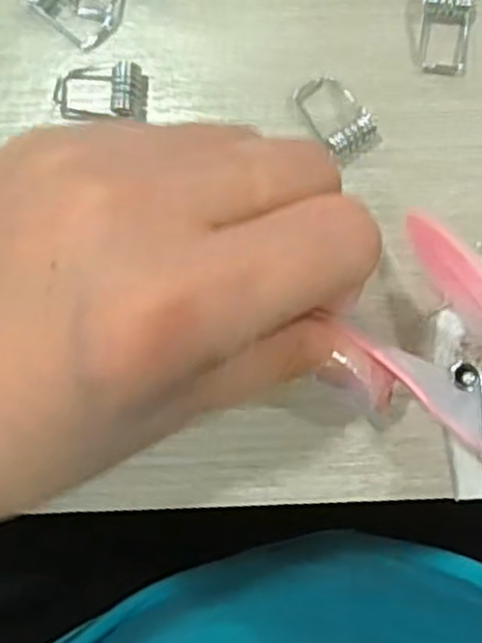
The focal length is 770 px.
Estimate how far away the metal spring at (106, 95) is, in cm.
20.8
